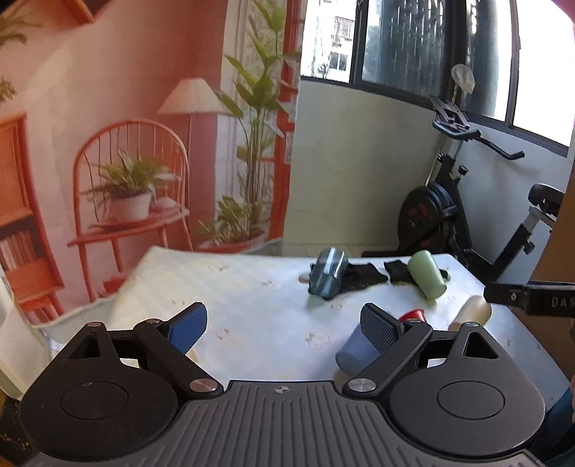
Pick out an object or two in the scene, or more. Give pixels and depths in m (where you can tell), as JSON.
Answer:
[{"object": "blue cup", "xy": [354, 350], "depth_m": 0.349}, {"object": "table", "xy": [234, 287], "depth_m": 0.528}, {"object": "red cup", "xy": [412, 316]}]

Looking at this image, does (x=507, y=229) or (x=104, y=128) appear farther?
(x=507, y=229)

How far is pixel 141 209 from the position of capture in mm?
793

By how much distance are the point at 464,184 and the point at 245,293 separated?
1.45m

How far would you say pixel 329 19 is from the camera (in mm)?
1127

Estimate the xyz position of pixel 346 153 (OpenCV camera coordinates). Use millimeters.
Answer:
(355, -500, 1418)

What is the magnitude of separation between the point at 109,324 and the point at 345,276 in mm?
486

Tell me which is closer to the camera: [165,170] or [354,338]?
[354,338]

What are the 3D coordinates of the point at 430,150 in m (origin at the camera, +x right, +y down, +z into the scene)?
(0.947, -0.596, 1.461)

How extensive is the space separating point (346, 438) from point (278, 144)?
1124 millimetres

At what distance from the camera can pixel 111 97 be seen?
562 millimetres

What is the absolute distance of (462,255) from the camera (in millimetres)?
861

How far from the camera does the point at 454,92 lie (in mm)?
1278

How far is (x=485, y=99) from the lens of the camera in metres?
1.13

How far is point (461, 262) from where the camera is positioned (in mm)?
866

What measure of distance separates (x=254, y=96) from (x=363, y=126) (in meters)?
0.73

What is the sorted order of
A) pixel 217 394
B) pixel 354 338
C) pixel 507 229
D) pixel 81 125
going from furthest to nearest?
pixel 507 229 > pixel 81 125 > pixel 354 338 > pixel 217 394

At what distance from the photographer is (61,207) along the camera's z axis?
0.59 m
